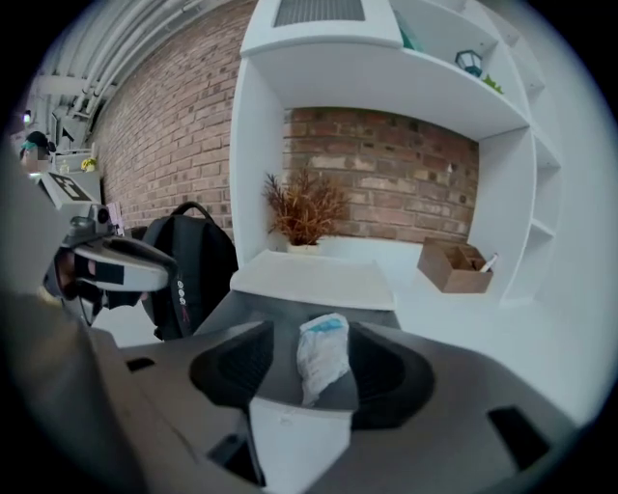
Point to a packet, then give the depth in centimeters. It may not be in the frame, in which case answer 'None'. 323,352, 14.1cm
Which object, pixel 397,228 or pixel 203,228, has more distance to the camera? Pixel 397,228
